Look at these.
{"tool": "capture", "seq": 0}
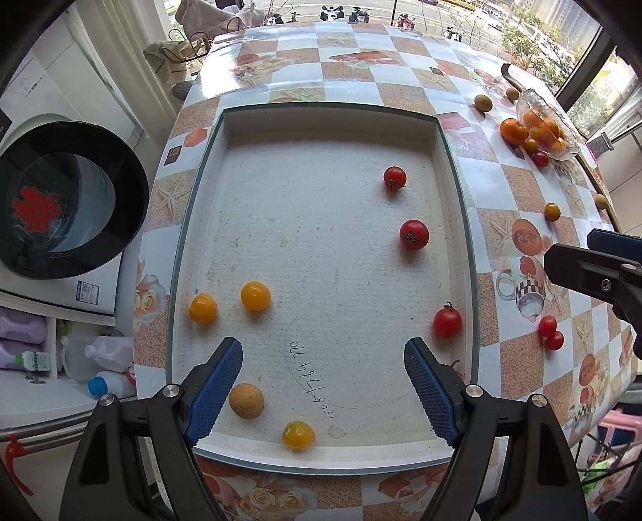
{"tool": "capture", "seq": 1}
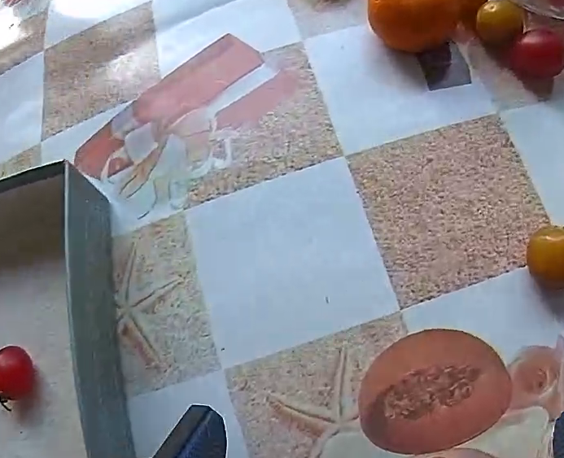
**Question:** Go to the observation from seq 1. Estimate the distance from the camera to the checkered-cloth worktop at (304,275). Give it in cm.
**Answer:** 17.7 centimeters

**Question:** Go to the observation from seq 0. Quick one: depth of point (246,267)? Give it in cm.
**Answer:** 18.1 centimeters

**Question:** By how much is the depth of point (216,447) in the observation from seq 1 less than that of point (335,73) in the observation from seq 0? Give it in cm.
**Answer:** 13.9 centimeters

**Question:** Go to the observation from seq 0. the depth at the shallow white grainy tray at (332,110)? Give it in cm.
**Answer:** 19.1 centimeters

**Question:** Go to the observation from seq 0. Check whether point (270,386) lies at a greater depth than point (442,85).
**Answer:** no

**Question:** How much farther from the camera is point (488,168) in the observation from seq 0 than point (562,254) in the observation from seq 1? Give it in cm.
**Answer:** 6.8 centimeters

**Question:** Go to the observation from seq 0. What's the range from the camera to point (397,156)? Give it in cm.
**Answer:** 20.7 centimeters

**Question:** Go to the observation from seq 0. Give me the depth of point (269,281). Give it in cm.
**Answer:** 17.9 centimeters

